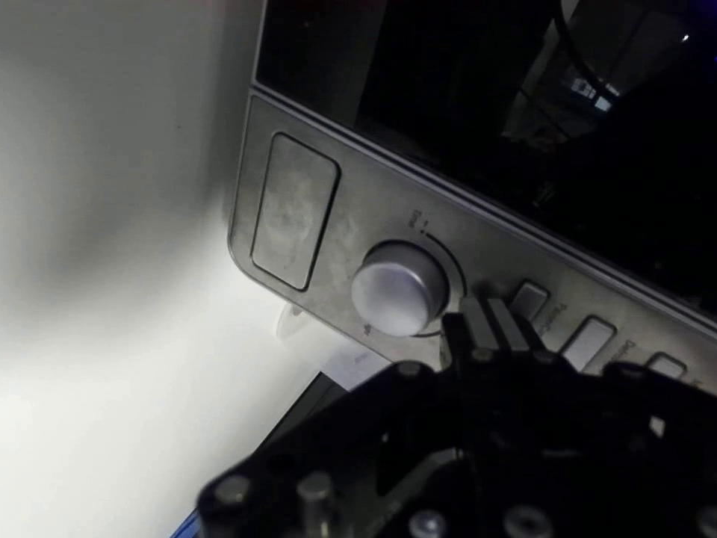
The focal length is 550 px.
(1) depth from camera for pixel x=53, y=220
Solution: Roughly 174 millimetres.
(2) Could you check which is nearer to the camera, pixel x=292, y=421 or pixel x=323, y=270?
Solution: Pixel x=323, y=270 is nearer.
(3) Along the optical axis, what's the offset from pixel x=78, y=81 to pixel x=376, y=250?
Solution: Looks like 34 millimetres.
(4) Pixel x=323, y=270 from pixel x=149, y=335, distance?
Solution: Straight line: 102 millimetres.
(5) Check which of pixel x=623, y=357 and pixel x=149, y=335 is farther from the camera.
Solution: Pixel x=149, y=335, by depth.
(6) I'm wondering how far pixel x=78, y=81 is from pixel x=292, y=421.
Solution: Estimated: 511 millimetres.
